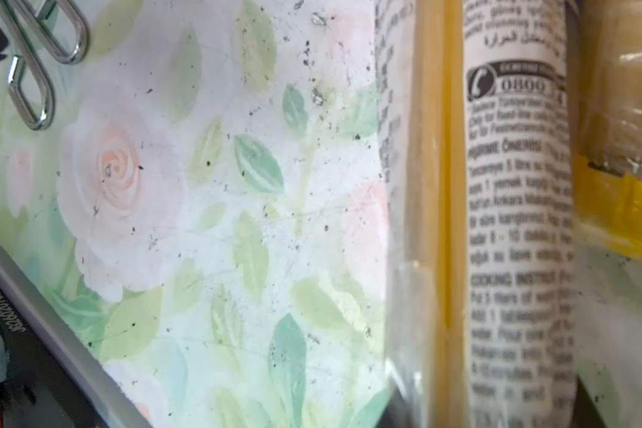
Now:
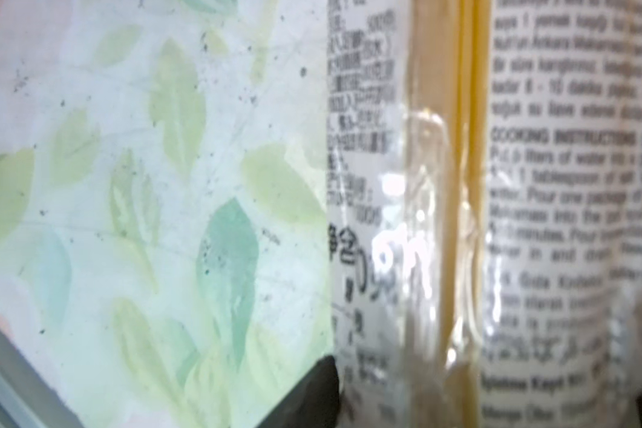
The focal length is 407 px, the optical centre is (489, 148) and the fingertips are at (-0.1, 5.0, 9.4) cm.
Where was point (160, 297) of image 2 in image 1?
[245, 385]
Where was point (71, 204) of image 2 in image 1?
[186, 323]
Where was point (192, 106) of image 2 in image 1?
[259, 253]
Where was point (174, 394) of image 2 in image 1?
out of view
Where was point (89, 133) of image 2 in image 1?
[196, 274]
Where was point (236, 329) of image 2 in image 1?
[295, 404]
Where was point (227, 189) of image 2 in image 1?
[284, 308]
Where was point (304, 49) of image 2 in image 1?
[326, 213]
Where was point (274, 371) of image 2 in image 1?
out of view
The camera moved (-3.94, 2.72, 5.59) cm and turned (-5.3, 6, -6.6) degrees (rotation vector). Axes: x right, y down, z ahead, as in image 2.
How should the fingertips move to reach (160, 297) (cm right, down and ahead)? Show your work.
Match in image 1: (245, 385)
Lens distortion: small, but non-square pixels can throw off triangulation
Depth by eye ≈ 13.3 cm
Right of the camera ≈ -10.8 cm
Down from the camera ≈ 4.5 cm
Offset = (right, down, depth) - fingertips = (-10.8, 4.5, 13.3) - (-0.1, 5.0, 9.4) = (-10.7, -0.5, 3.9) cm
Between the fingers? no
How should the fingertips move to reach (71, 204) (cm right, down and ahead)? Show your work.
Match in image 1: (186, 323)
Lens distortion: small, but non-square pixels can throw off triangulation
Depth by eye ≈ 14.1 cm
Right of the camera = (x - centre x) * depth / focal length = (71 - 489) * 14.1 / 407 = -14.5 cm
Down from the camera = (y - centre y) * depth / focal length = (204 - 148) * 14.1 / 407 = 1.9 cm
Offset = (right, down, depth) - fingertips = (-14.5, 1.9, 14.1) - (-0.1, 5.0, 9.4) = (-14.4, -3.1, 4.7) cm
Between the fingers? no
